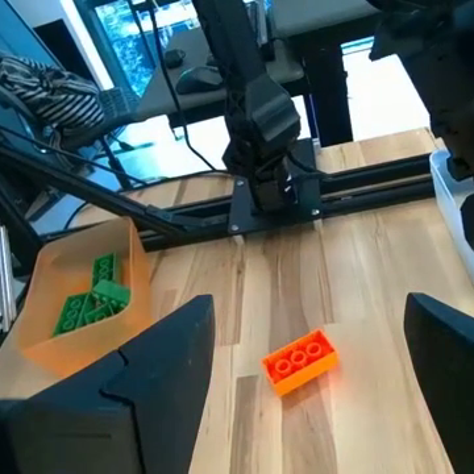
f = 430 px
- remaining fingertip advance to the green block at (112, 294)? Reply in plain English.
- Close to 35.2 centimeters.
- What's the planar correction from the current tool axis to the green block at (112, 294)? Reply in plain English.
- It's 20.2 centimeters left and 18.5 centimeters down.
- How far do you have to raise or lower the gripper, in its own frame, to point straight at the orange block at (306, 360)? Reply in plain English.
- That's 18.7 centimeters down, gripper frame.
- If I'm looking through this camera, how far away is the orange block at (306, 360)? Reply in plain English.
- Estimated at 39.0 centimeters.
